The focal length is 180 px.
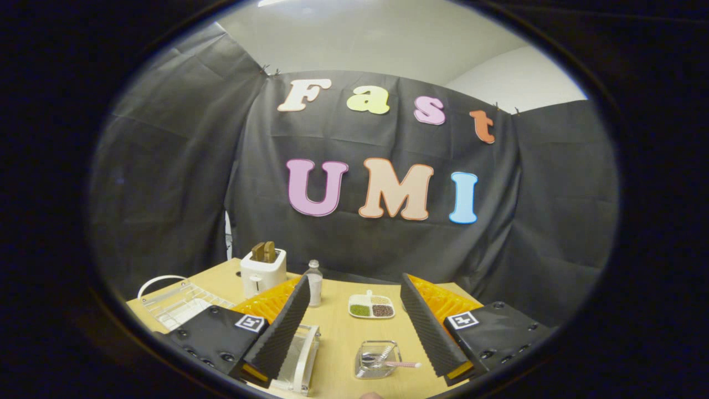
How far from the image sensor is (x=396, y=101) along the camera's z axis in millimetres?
873

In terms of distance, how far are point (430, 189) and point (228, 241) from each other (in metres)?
1.188

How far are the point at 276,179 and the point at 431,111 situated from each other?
0.987 m

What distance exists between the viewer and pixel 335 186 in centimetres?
86.6

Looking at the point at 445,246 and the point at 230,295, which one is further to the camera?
the point at 445,246

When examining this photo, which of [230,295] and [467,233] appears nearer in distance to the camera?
[230,295]

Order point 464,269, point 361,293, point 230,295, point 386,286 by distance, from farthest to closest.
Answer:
point 464,269, point 386,286, point 361,293, point 230,295

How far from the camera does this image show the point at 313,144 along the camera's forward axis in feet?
2.868

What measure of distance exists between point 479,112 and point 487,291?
1.344 m

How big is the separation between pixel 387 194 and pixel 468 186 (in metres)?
0.457

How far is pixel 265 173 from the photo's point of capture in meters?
0.863

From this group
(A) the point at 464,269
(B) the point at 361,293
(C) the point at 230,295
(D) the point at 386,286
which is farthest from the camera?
(A) the point at 464,269

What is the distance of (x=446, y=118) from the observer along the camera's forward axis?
0.855 metres

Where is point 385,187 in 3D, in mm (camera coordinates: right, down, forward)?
(134, -106, 859)

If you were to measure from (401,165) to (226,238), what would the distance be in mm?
1101

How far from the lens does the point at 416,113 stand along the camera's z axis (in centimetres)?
87.3

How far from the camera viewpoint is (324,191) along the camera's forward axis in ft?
2.851

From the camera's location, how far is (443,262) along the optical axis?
0.815m

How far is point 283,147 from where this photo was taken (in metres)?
0.870

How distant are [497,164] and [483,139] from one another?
0.200 meters

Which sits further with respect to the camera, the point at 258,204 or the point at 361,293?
the point at 258,204

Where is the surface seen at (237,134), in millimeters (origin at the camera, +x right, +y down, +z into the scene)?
(-708, -484, 811)

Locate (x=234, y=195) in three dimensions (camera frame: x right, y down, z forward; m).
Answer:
(-0.696, -0.071, 0.853)
